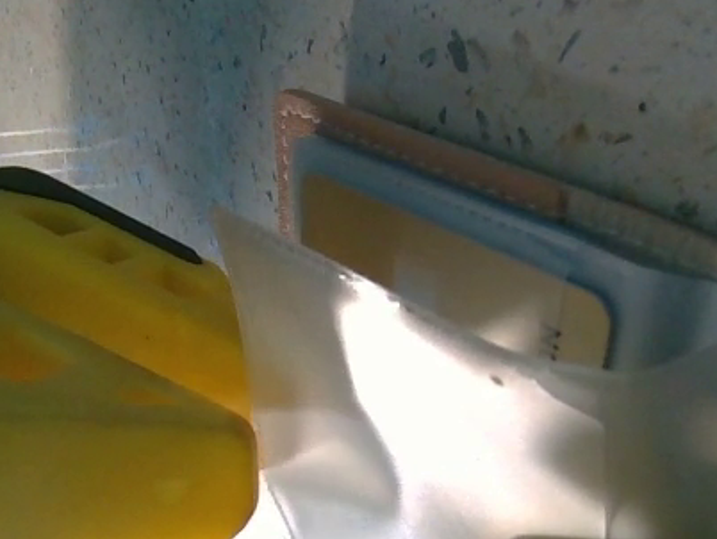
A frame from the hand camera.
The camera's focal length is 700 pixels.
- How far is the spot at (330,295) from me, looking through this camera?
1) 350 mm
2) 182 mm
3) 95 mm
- 3
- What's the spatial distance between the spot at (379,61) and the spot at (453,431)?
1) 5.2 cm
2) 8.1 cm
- 1
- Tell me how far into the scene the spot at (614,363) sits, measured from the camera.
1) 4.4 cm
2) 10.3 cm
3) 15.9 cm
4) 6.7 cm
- 4
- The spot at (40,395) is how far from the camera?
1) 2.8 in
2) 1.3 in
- 1
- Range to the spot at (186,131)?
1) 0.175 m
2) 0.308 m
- 1
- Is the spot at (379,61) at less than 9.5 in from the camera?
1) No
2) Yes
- 2
